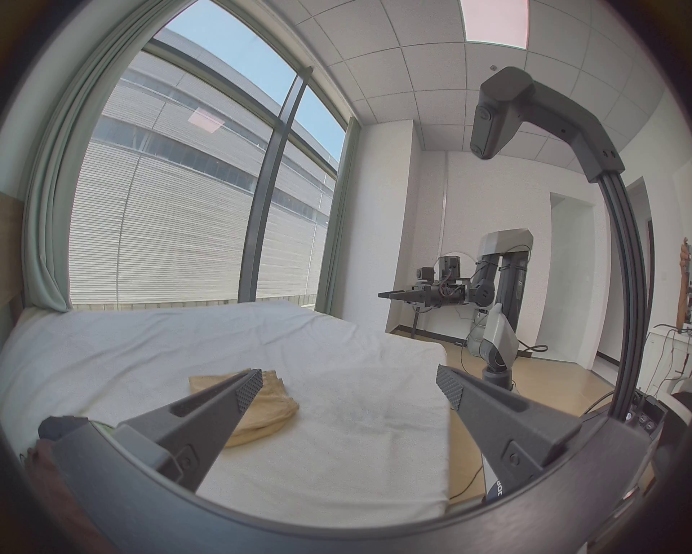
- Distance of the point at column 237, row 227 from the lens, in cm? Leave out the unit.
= 139
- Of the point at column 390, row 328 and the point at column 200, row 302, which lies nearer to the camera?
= point at column 200, row 302
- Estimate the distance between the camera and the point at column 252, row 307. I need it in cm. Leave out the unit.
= 128
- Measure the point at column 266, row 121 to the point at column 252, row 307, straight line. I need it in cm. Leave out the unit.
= 168
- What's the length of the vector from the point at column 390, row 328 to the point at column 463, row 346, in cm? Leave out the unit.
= 115
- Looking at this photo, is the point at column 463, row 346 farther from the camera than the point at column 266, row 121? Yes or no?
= yes
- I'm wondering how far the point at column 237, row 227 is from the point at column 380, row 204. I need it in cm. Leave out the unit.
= 161
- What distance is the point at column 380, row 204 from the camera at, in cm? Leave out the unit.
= 218
